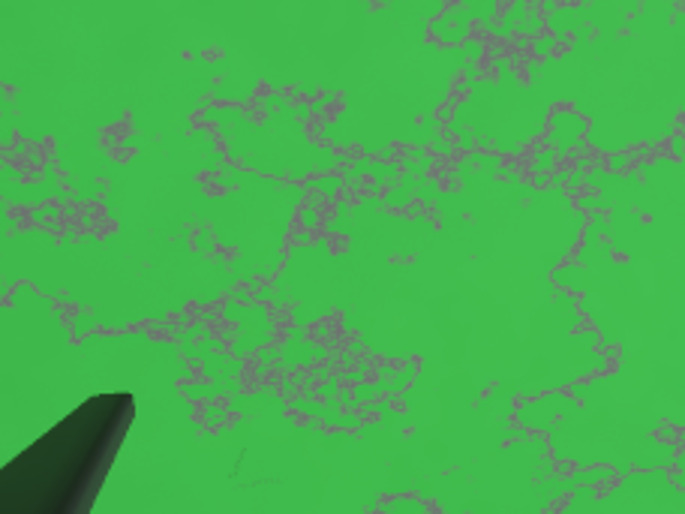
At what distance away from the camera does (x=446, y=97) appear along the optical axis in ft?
0.652

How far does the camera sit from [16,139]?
0.204 meters

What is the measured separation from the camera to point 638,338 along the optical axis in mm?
234

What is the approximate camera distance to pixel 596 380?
24.1cm

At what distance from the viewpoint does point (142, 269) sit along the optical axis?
0.725ft
